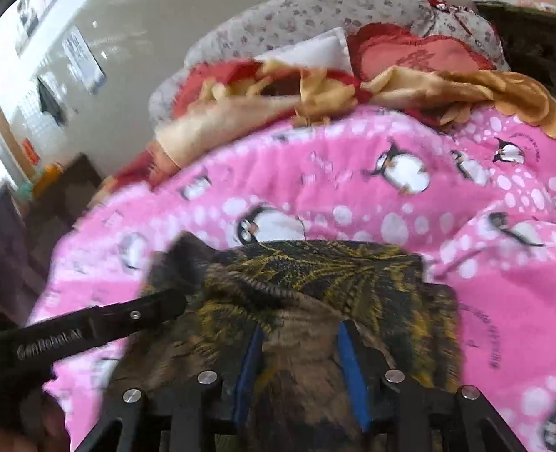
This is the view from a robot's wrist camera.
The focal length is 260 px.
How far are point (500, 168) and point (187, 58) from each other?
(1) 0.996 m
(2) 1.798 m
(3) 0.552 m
1
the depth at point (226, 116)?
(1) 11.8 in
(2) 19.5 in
1
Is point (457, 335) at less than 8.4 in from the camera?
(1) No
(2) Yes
2
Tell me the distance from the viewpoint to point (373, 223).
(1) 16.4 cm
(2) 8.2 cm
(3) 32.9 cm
1
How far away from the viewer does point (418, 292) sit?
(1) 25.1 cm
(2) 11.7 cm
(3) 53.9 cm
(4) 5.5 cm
2
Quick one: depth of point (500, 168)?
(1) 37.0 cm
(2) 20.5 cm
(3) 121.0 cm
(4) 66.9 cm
2
